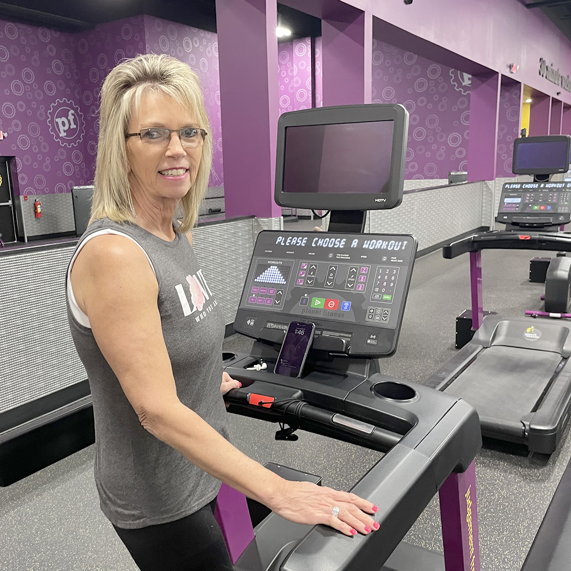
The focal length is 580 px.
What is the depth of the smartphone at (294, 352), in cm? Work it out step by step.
Edges: (303, 322), (285, 375)
True span across the line of sight ≈ 15.0 cm
Span in pixels = √((303 - 285)² + (375 - 322)²) = 56 px
Distance from the camera = focal length × true span / span in pixels = 580 × 15.0 / 56 = 155.4 cm
